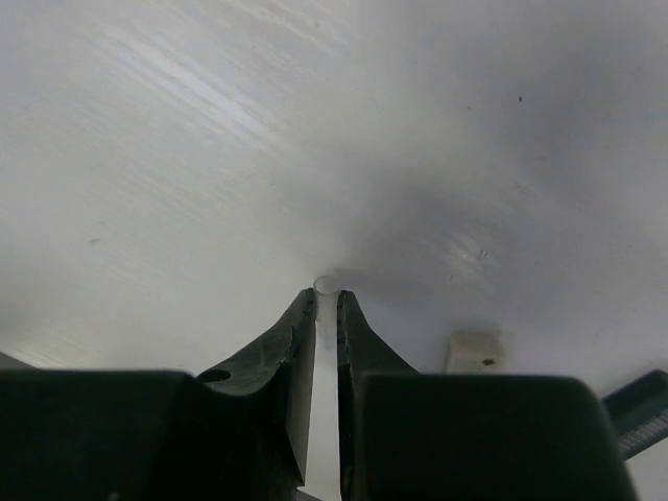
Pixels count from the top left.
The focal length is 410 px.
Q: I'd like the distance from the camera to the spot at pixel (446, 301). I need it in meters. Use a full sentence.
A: From the viewpoint of this photo, the spot at pixel (446, 301) is 0.154 meters away.
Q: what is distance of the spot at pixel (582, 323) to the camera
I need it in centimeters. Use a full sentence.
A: The spot at pixel (582, 323) appears at a camera distance of 15.0 centimeters.
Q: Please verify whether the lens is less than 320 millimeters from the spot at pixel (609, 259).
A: yes
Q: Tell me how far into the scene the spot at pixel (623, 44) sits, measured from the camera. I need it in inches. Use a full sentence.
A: From the viewpoint of this photo, the spot at pixel (623, 44) is 4.0 inches away.
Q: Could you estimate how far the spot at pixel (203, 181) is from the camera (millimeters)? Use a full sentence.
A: The spot at pixel (203, 181) has a depth from the camera of 141 millimeters.
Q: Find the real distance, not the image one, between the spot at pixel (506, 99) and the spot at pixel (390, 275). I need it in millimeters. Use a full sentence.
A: In the real scene, the spot at pixel (506, 99) and the spot at pixel (390, 275) are separated by 70 millimeters, point to point.
